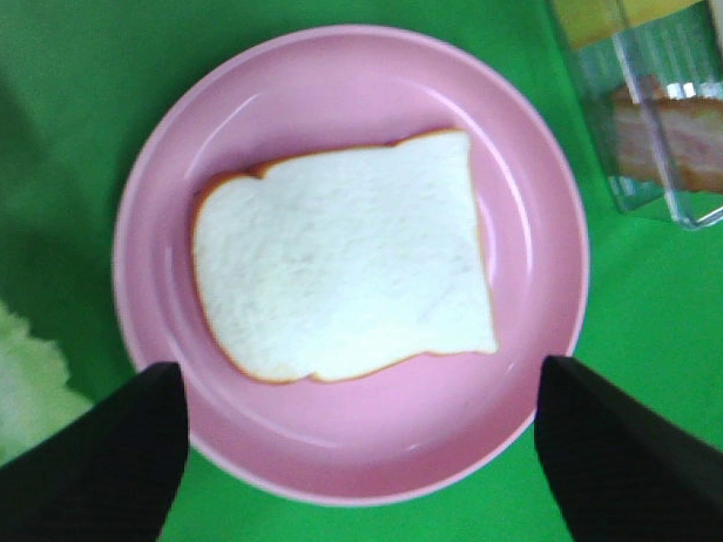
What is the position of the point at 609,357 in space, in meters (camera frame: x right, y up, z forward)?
(0.137, -0.047, 0.323)

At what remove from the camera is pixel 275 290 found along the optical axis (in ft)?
0.783

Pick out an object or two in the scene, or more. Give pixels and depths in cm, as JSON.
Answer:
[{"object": "plate", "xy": [163, 203], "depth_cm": 23.0}, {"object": "bread slice", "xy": [345, 255], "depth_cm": 24.3}]

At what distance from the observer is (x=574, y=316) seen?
28.0 centimetres

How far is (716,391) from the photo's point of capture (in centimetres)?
34.8

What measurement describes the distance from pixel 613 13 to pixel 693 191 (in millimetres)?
88

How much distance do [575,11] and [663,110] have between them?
0.215 ft

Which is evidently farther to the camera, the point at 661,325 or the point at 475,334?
the point at 661,325

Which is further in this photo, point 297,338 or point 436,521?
point 436,521

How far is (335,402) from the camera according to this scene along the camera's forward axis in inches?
10.68

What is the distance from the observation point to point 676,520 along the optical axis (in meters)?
0.075

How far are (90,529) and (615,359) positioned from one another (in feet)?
0.989

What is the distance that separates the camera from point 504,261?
28.7 centimetres

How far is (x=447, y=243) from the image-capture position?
25.8 cm

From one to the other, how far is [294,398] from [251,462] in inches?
1.33

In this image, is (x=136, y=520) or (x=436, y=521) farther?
(x=436, y=521)

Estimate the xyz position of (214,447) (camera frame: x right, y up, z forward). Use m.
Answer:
(-0.058, -0.070, 0.233)

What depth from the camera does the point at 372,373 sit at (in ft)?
0.859
